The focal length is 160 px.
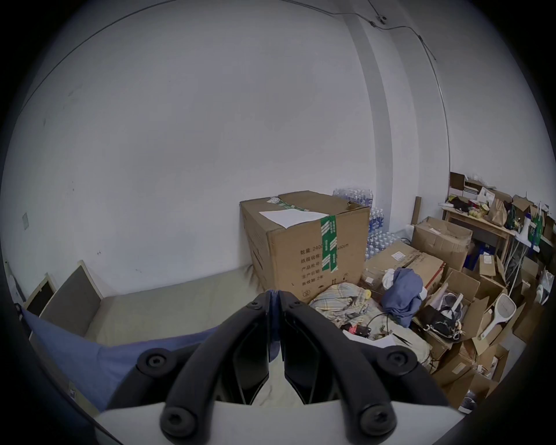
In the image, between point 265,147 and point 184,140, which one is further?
point 265,147

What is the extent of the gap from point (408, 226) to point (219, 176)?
1931 millimetres

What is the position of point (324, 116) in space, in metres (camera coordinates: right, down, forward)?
(0.378, -0.860, 1.123)

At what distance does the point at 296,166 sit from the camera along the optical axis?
1.169 meters

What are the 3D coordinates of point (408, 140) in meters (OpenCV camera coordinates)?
(1.525, -0.970, 1.371)

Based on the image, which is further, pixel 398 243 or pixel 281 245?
pixel 398 243

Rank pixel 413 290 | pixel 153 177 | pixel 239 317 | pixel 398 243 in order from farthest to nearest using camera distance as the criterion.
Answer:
1. pixel 398 243
2. pixel 153 177
3. pixel 413 290
4. pixel 239 317

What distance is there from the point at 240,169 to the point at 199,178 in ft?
0.901

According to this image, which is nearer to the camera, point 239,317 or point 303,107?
point 239,317

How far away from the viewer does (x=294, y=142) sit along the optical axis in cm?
110.6

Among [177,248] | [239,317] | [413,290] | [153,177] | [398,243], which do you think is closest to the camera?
[239,317]

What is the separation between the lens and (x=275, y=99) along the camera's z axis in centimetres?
95.0

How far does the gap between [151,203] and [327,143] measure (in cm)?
137.5

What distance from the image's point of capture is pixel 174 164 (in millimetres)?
867

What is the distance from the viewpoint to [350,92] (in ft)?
3.689

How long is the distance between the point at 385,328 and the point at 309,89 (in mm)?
1622

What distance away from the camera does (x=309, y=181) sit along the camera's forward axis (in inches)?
48.95

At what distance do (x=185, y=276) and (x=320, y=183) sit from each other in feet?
4.243

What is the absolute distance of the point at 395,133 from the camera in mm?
1268

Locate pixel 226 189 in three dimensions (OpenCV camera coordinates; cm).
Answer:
(-34.5, -22.0, 104.3)

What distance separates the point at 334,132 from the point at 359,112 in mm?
439

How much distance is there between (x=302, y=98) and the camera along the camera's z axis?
3.314 feet

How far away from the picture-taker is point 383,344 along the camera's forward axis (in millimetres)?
470
